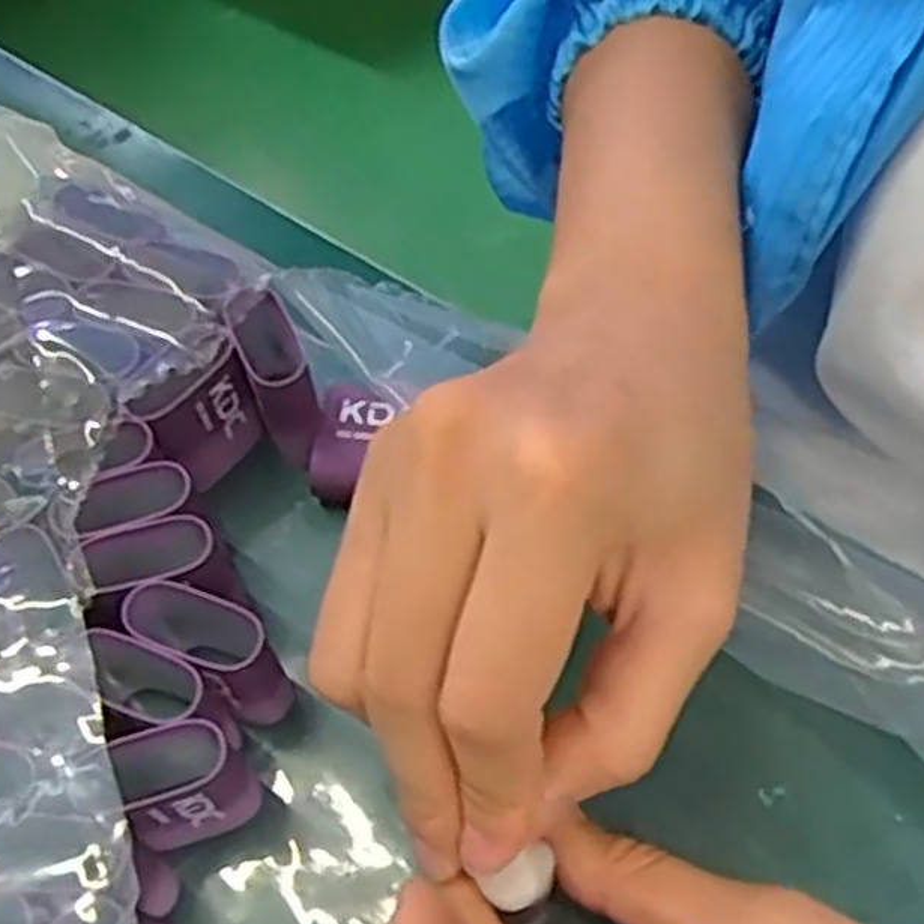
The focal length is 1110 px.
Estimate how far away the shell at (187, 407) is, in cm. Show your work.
Edges: (157, 449), (249, 383)
True span ≈ 3.1 cm
Apparent span = √((249 − 157)² + (449 − 383)²) = 113 px
Depth = focal length × true span ÷ apparent span = 1110 × 3.1 ÷ 113 = 30.5 cm
